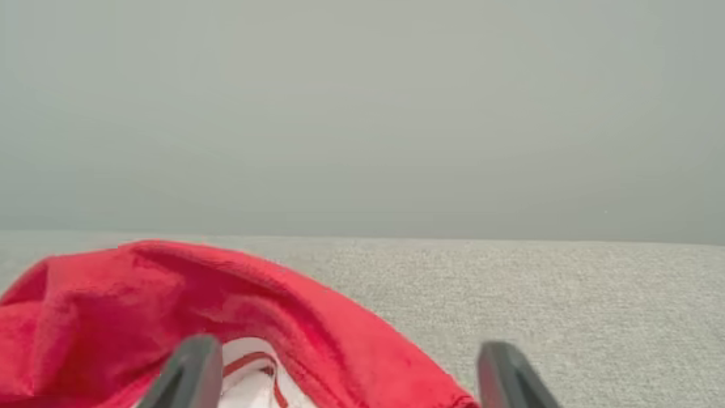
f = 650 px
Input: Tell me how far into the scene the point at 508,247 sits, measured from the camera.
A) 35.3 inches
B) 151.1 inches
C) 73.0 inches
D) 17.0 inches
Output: D)
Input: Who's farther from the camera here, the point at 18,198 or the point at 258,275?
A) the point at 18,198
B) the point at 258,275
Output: A)
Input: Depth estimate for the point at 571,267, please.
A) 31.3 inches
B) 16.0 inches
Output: B)
